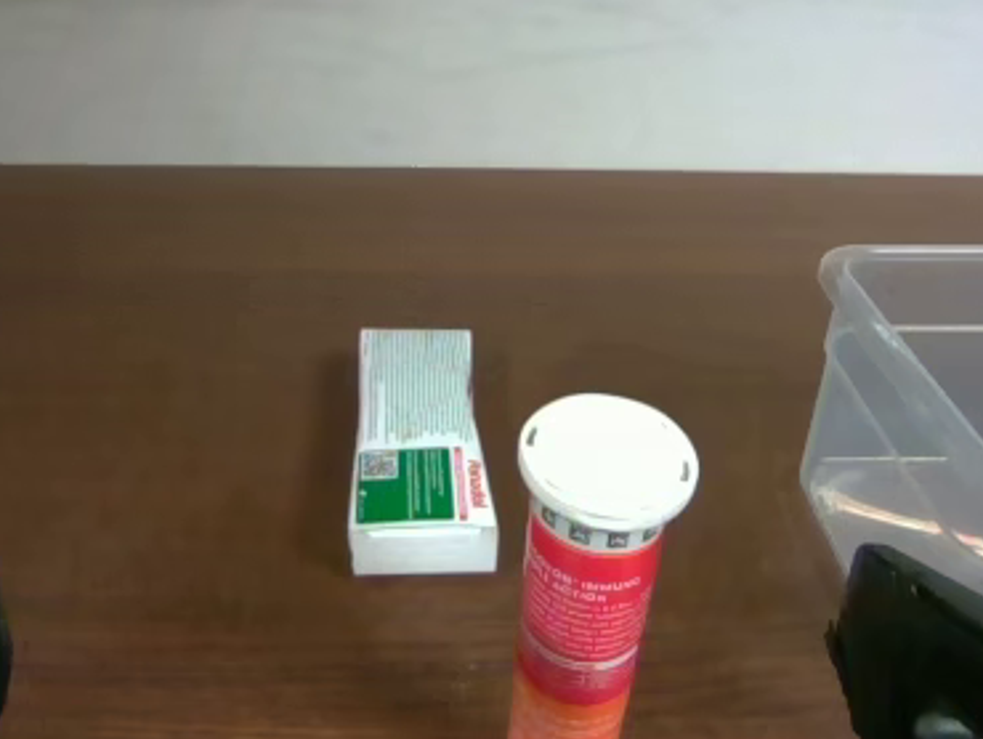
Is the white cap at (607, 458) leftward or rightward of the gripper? Right.
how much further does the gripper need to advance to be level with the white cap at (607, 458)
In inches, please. 2.4 inches.
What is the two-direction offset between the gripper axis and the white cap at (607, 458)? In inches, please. 1.3 inches to the right and 1.1 inches down.
